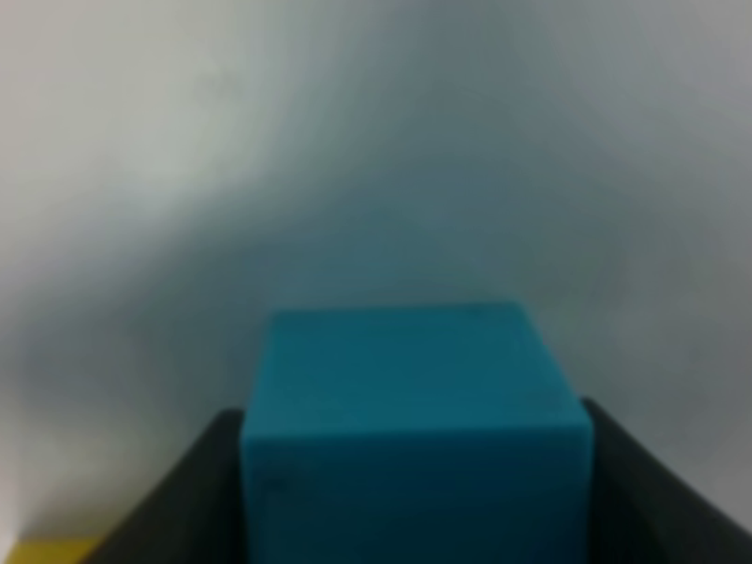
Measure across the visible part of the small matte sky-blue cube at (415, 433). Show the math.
Real span ≈ 4.1 cm
Edge pixels: (242, 433), (591, 433)
Apparent span = 591 - 242 = 349 px
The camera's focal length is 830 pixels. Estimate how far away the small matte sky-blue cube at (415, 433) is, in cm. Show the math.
Depth = focal length × real span / apparent span = 830 × 4.1 / 349 = 9.8 cm
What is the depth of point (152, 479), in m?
0.14
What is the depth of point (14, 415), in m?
0.13
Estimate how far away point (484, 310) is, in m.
0.13
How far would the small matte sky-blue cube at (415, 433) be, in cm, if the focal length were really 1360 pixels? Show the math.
Depth = focal length × real span / apparent span = 1360 × 4.1 / 349 = 16.0 cm
